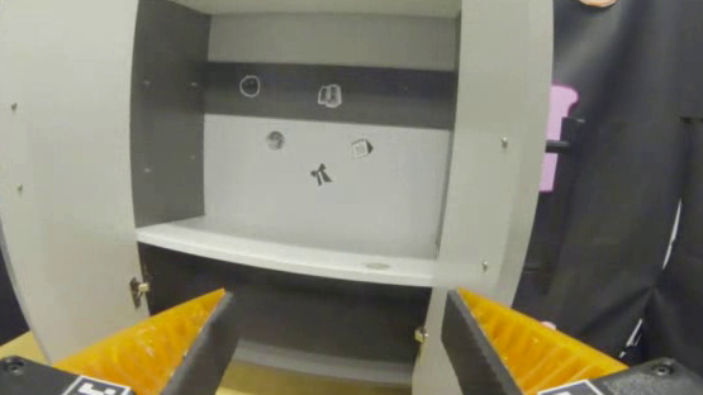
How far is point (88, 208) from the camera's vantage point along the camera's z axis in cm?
49.0

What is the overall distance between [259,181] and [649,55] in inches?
44.58

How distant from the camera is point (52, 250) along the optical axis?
0.42 m

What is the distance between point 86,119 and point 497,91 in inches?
19.90

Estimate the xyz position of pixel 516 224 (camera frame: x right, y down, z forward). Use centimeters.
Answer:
(10.6, 2.2, 24.7)

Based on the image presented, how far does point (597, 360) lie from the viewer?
3.61 inches

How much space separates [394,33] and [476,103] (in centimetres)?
46.1

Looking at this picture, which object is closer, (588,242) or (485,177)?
(485,177)

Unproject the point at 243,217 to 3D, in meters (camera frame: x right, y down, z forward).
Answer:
(-0.245, 0.055, 0.906)

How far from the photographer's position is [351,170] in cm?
86.8

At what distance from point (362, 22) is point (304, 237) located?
19.86 inches

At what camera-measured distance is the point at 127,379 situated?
8.9 centimetres

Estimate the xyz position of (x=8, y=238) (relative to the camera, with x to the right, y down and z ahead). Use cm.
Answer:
(-39.2, 7.3, 34.2)

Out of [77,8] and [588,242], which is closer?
[77,8]

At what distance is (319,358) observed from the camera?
71.9 cm

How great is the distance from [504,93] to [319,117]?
1.981 ft

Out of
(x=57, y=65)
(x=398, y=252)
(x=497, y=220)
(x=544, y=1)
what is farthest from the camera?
(x=398, y=252)

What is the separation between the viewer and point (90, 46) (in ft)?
1.40

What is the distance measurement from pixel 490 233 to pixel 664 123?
3.381 feet

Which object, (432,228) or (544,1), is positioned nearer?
(544,1)

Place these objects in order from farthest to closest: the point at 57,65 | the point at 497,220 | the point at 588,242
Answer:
the point at 588,242 → the point at 57,65 → the point at 497,220

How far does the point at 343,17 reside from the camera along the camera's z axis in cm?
74.4

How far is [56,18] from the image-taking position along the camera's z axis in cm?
35.0
